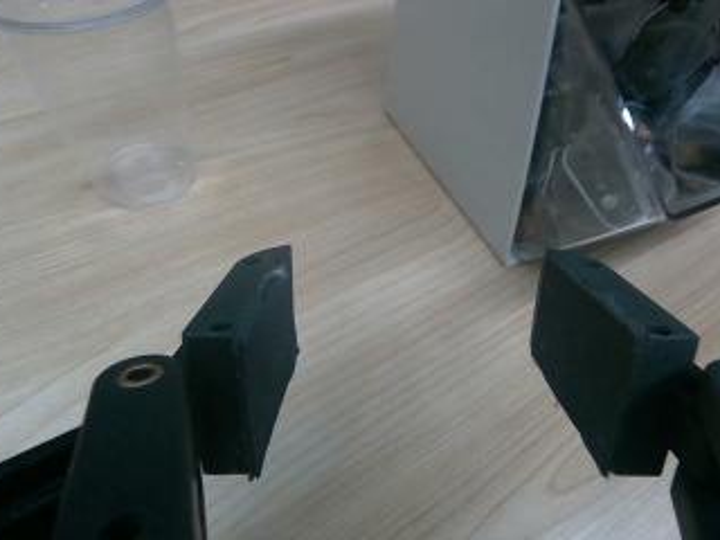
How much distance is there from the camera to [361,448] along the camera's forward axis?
0.576 ft

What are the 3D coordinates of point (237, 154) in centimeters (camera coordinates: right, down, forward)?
(-6.5, -6.2, 26.2)

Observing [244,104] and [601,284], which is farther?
[244,104]

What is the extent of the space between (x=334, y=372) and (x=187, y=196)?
11.8 cm

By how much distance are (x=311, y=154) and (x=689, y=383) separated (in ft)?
0.733

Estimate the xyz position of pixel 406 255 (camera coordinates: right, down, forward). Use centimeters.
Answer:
(2.2, -0.7, 22.8)

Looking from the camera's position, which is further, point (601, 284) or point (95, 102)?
point (95, 102)

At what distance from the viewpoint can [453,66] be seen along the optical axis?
0.214 m

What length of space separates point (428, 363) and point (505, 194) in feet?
0.259

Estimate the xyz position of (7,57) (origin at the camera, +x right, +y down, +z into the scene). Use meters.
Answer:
(-0.214, -0.129, 0.300)

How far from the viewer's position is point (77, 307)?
203 millimetres

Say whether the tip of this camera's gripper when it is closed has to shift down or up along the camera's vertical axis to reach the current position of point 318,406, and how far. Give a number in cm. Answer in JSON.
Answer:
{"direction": "down", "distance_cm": 4.4}

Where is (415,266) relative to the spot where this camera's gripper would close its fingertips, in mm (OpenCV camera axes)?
(13, -9, 112)

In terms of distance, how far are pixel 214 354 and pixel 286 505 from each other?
0.113m

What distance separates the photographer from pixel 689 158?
17.1 centimetres

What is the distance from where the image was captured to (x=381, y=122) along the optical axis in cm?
28.5

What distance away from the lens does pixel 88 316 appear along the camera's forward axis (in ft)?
0.659

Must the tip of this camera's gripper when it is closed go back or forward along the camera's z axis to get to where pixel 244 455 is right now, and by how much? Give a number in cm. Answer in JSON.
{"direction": "back", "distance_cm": 3.6}

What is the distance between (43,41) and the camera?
160 millimetres

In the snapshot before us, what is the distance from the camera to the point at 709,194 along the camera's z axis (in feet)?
0.509

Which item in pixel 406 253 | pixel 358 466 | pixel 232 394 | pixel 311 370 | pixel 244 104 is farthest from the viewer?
pixel 244 104

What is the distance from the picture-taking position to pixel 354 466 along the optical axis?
17.2 centimetres

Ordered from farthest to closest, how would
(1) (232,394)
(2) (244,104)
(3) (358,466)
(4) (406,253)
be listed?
(2) (244,104)
(4) (406,253)
(3) (358,466)
(1) (232,394)

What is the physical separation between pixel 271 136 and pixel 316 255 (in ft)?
0.286

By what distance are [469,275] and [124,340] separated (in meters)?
0.148

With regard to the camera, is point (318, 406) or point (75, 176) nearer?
point (318, 406)

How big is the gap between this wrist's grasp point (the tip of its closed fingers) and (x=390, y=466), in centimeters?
8.6
